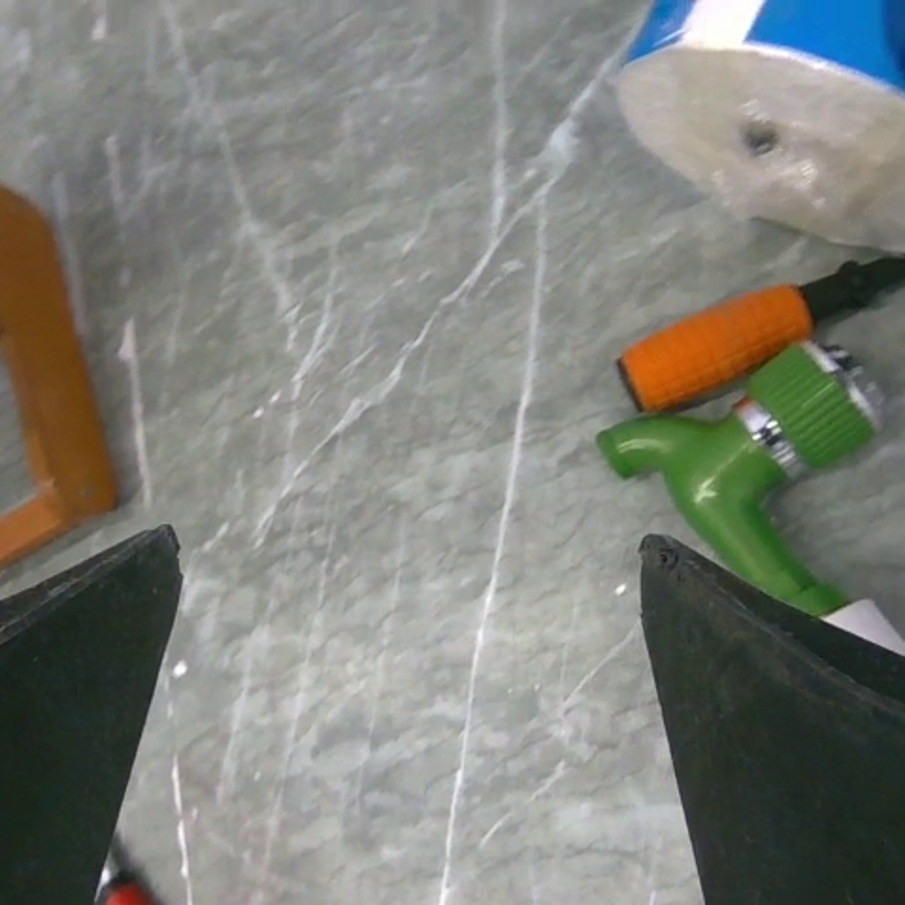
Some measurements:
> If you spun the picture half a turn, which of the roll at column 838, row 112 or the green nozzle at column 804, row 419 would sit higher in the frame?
the green nozzle
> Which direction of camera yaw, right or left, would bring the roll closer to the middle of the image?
right
